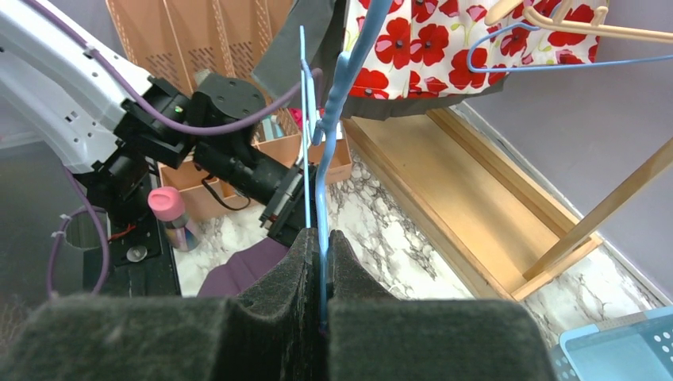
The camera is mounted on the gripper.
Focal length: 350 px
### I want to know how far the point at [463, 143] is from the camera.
~29.8 inches

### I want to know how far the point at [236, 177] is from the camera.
~15.7 inches

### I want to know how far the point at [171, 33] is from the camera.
~25.3 inches

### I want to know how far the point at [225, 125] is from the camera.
~13.3 inches

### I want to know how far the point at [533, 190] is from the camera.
~25.5 inches

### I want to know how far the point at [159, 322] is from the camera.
~1.3 inches

